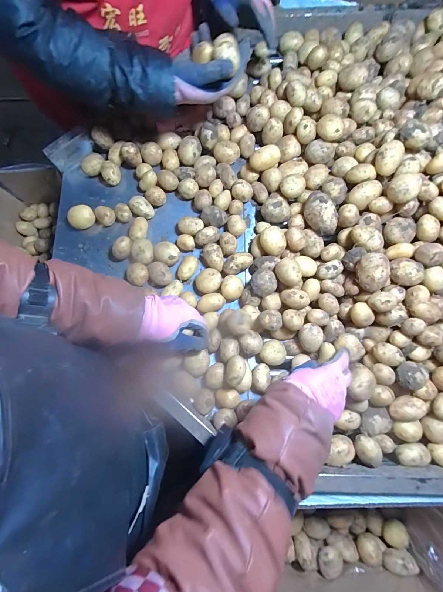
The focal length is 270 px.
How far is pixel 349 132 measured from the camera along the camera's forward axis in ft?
1.89

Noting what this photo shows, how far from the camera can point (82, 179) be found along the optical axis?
64.6cm

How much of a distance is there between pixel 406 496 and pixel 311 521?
31.0cm

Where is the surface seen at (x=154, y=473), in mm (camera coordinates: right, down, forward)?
(-110, 291, 449)

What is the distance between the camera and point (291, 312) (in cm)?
49.1

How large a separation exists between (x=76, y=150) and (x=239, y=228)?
1.366 feet

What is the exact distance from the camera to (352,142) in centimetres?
57.9

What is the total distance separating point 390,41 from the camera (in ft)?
1.98

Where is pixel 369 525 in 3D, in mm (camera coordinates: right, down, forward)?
(361, 556, 665)

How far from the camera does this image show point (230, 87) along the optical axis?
1.664 feet

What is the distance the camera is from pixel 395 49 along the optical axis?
2.032 feet

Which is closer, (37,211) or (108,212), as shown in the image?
(108,212)

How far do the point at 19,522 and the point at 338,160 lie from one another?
68.5cm

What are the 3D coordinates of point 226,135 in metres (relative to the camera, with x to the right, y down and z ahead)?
(0.012, -0.366, 0.623)

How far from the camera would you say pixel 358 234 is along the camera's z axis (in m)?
0.49

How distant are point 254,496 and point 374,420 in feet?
0.98

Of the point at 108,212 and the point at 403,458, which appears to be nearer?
the point at 403,458

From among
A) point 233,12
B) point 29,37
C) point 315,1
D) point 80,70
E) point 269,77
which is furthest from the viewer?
point 315,1

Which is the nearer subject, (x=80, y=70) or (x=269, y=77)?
(x=80, y=70)

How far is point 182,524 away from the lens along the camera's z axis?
27.6cm

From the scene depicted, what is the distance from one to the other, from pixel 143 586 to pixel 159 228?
561 mm

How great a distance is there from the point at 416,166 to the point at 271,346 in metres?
0.41

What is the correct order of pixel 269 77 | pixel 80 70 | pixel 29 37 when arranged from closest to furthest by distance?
pixel 29 37
pixel 80 70
pixel 269 77
